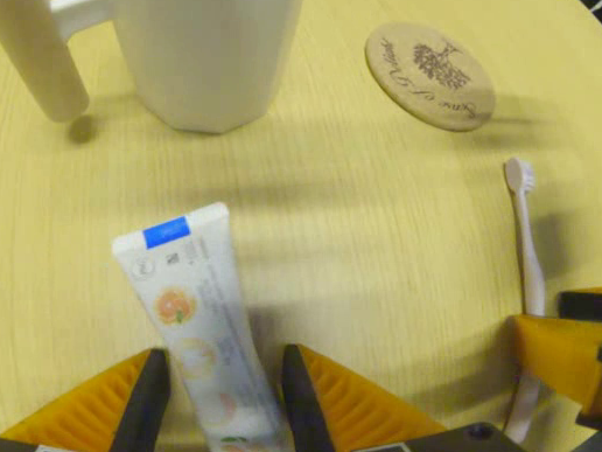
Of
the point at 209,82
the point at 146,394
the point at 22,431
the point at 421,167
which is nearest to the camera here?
the point at 22,431

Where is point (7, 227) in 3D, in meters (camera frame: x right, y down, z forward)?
(-0.133, 0.003, 0.130)

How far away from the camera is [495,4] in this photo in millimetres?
257

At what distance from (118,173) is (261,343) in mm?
105

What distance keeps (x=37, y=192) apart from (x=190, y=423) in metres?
0.137

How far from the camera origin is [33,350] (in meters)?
0.119

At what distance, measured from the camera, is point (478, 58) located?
0.716ft

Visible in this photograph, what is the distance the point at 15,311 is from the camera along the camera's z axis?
0.400 feet

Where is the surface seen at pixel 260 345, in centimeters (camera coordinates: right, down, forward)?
(-1.4, 5.5, 14.3)

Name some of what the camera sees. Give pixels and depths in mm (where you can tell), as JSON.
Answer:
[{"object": "toothpaste", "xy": [210, 361]}, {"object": "cup", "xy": [203, 11], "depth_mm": 89}]

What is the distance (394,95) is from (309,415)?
6.83 inches

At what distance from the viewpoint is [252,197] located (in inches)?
6.23

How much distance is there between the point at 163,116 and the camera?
0.153 m

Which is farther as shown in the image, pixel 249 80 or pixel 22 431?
pixel 249 80

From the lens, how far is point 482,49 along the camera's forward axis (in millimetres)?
223

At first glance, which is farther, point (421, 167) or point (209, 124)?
point (421, 167)

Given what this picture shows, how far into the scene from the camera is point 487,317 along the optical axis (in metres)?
0.165

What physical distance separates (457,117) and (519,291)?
112 millimetres
